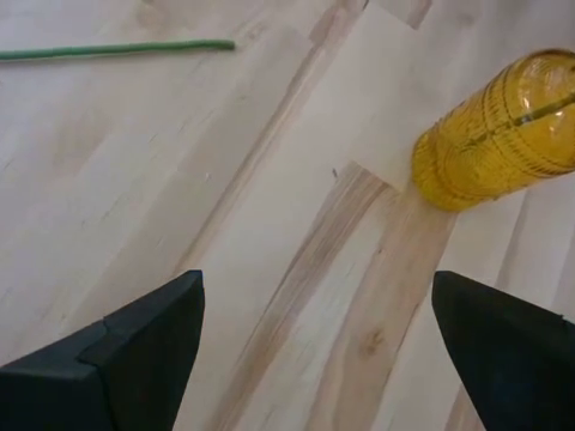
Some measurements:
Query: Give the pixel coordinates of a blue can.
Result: Not in view.
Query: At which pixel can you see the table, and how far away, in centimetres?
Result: x=79, y=205, 21.3 centimetres
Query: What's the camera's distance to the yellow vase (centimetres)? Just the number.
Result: 18.5
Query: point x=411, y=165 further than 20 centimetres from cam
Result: Yes.
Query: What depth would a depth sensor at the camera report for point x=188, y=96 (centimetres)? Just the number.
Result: 24.3
